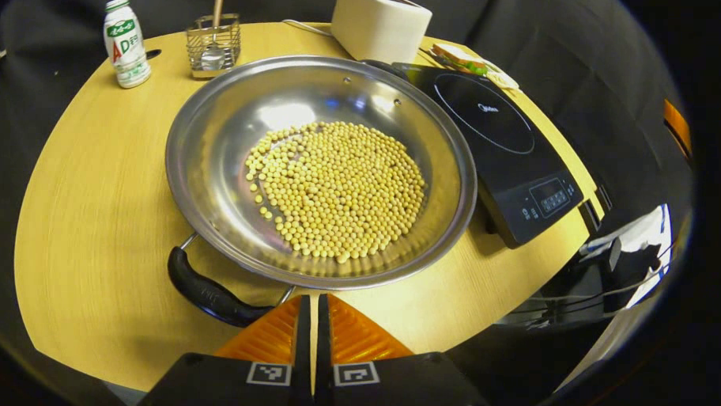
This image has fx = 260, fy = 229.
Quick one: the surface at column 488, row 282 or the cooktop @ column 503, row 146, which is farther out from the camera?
the cooktop @ column 503, row 146
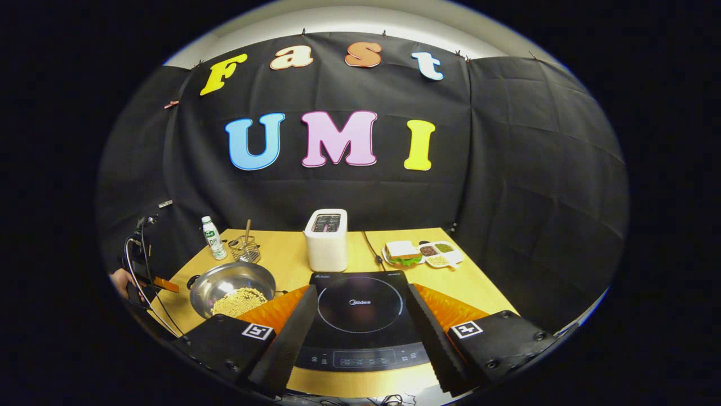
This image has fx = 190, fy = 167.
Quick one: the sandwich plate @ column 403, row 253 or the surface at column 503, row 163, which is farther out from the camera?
the surface at column 503, row 163
